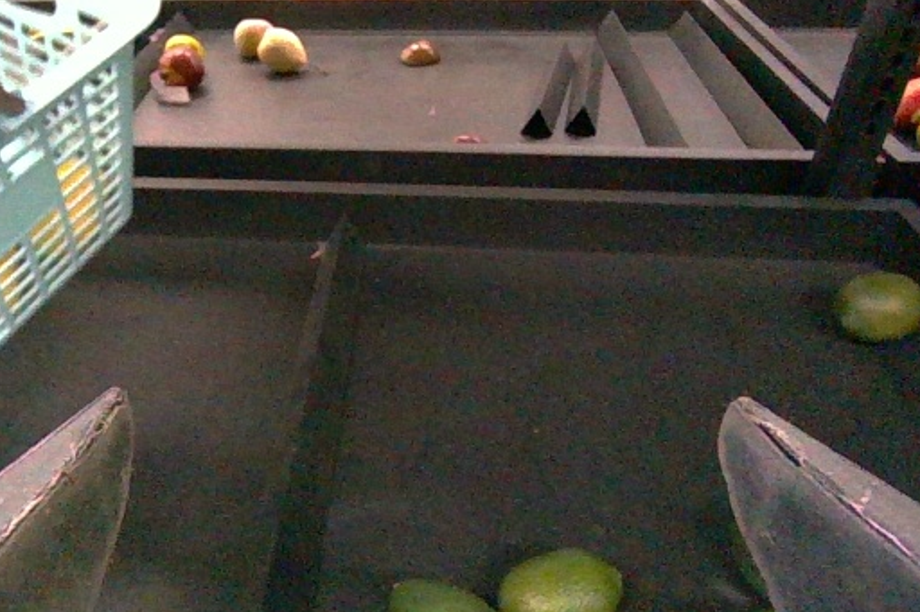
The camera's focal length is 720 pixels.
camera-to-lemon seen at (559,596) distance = 45 centimeters
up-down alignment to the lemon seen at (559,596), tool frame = 34 centimeters down
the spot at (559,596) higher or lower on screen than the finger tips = lower
